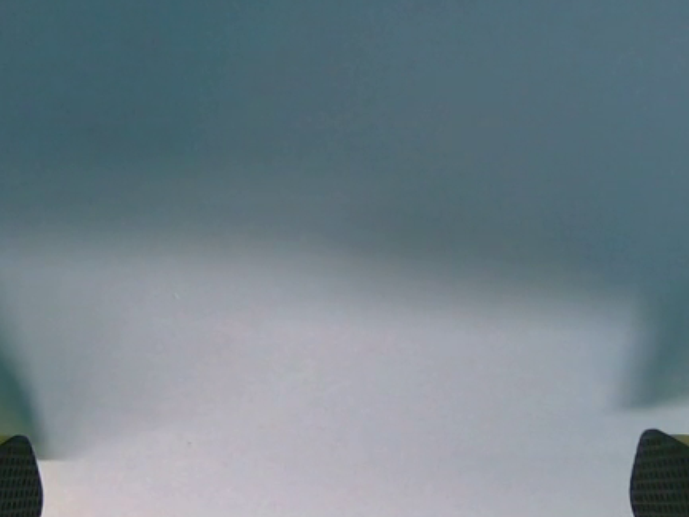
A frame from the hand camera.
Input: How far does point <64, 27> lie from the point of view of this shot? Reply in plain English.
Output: It's about 7.1 centimeters away.
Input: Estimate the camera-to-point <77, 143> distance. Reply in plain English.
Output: Maybe 7.7 centimeters.
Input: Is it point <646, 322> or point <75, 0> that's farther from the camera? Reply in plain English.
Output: I'd go with point <646, 322>.
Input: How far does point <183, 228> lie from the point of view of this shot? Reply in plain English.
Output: Depth: 8.4 centimeters.
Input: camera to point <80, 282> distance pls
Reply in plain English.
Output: It's about 8.6 centimeters away.
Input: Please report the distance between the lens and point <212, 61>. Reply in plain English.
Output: It's about 7.4 centimeters away.
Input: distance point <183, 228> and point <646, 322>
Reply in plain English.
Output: approx 7.1 centimeters
